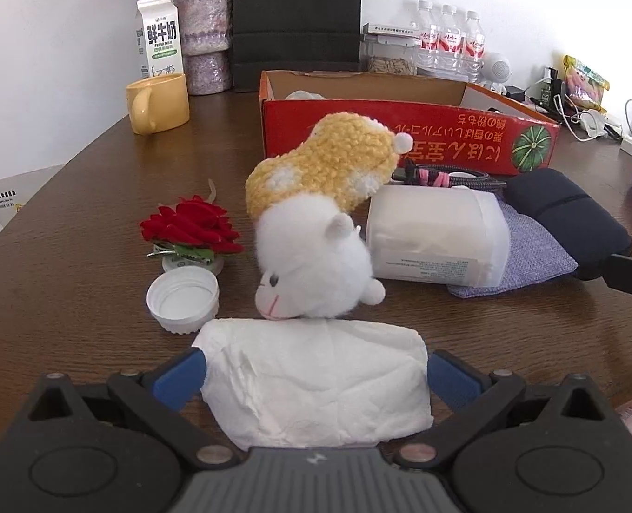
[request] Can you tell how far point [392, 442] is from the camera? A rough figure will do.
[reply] 5 in
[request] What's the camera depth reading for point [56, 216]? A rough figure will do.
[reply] 11 in
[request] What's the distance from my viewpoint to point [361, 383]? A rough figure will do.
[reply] 5 in
